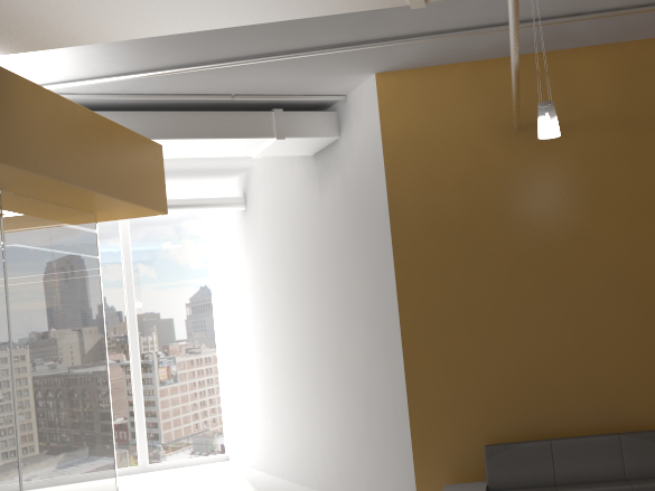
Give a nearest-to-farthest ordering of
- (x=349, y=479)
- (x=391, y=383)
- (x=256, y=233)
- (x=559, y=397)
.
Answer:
1. (x=559, y=397)
2. (x=391, y=383)
3. (x=349, y=479)
4. (x=256, y=233)

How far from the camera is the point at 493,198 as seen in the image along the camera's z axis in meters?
9.67

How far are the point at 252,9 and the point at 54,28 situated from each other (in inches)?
50.3

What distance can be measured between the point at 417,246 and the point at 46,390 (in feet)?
12.2

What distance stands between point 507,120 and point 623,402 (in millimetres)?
2961

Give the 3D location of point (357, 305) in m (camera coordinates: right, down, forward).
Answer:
(0.33, 0.66, 10.83)

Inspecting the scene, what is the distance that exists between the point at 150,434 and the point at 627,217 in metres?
10.0

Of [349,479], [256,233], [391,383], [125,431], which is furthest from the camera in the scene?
[125,431]

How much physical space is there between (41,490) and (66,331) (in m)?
1.40

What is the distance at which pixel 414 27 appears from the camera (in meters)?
8.60

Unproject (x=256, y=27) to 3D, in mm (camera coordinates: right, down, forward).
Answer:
(-573, -1793, 8281)

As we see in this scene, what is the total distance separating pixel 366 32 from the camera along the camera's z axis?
341 inches

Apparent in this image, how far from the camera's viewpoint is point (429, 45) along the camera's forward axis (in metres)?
9.17

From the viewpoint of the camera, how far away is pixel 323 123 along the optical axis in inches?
433

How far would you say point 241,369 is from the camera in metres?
15.9

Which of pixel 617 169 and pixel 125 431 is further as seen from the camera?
pixel 125 431

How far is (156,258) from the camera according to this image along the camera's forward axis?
17194 mm

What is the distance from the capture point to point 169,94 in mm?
10190

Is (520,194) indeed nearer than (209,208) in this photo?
Yes

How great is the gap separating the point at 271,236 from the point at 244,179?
1.53 m

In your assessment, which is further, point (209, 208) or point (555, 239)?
point (209, 208)

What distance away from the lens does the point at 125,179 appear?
9.06 m

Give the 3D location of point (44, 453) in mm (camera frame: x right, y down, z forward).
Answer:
(-2239, 1655, 8048)
